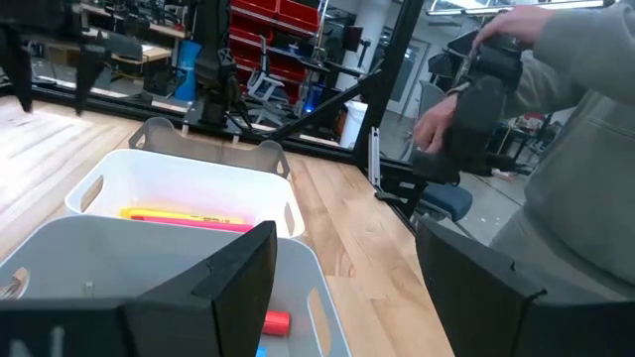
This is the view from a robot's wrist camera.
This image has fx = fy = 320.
[request] Project the fingertip-to-yellow marker vector onto the approach axis: how long is it? Reply in plain English.
[reply] 24.6 centimetres in the pointing direction.
[request] Work out how far left or right the yellow marker is from the claw. Reply in plain English.
[reply] Something like 19.8 centimetres to the left.
